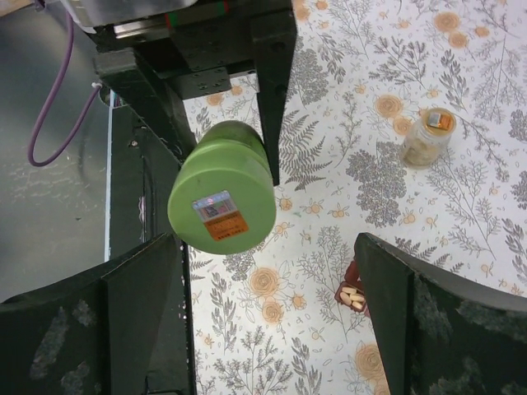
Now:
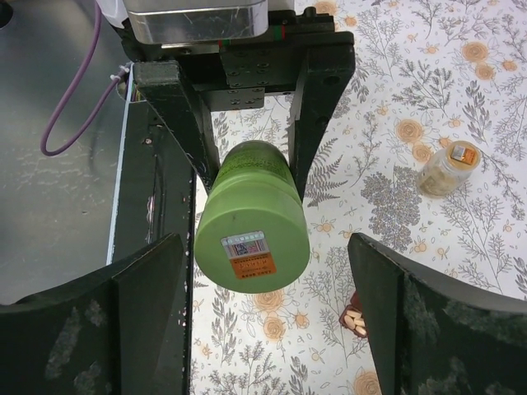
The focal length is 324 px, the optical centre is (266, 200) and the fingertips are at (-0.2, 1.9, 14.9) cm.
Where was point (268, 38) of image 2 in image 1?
[213, 14]
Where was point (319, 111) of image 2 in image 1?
[275, 80]
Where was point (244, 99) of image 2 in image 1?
[210, 83]
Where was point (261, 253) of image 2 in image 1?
[231, 212]
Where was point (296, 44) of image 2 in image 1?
[239, 16]
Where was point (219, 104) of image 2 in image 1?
[188, 90]
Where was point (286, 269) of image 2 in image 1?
[257, 225]
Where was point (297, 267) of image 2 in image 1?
[267, 222]
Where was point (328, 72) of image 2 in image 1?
[272, 39]
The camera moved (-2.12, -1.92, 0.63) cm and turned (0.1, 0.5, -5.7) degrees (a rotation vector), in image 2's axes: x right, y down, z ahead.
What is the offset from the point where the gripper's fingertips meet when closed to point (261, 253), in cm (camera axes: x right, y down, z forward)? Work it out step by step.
Match in image 1: (231, 212)
Lens distortion: small
Without the rotation = (231, 212) rotated by (-0.1, -0.5, 5.7) degrees = (227, 209)
Shift in y = 209 - 253 = -44 px
Pixels from centre = 209 - 200 = 9 px
Depth = (focal length · move down - pixels from centre · move ahead) / shift = (324 · (-1.92) - 9 · 0.63) / (-44) = (-622.08 - 5.67) / (-44) = -627.75 / (-44) = 14.3 cm
Right of the camera = (x - centre x) · depth / focal length = (261 - 266) · 14.3 / 324 = -0.2 cm
Down from the camera = (y - centre y) · depth / focal length = (253 - 200) · 14.3 / 324 = 2.3 cm
From the fingertips = (right, down, depth) - fingertips = (-0.2, 2.3, 14.3) - (-0.2, 1.9, 14.9) = (0.0, 0.4, -0.6) cm
Between the fingers? yes
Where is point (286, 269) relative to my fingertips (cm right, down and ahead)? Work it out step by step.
Match in image 1: (257, 225)
Lens distortion: small
Without the rotation = (257, 225) rotated by (-0.1, -0.5, 5.7) degrees = (252, 224)
Shift in y = 224 - 269 = -45 px
Pixels from centre = 224 - 200 = 24 px
Depth = (focal length · move down - pixels from centre · move ahead) / shift = (324 · (-1.92) - 24 · 0.63) / (-45) = (-622.08 - 15.12) / (-45) = -637.2 / (-45) = 14.2 cm
Right of the camera = (x - centre x) · depth / focal length = (286 - 266) · 14.2 / 324 = 0.9 cm
Down from the camera = (y - centre y) · depth / focal length = (269 - 200) · 14.2 / 324 = 3.0 cm
From the fingertips = (right, down, depth) - fingertips = (0.9, 3.0, 14.2) - (-0.2, 1.9, 14.9) = (1.1, 1.1, -0.7) cm
Between the fingers? yes
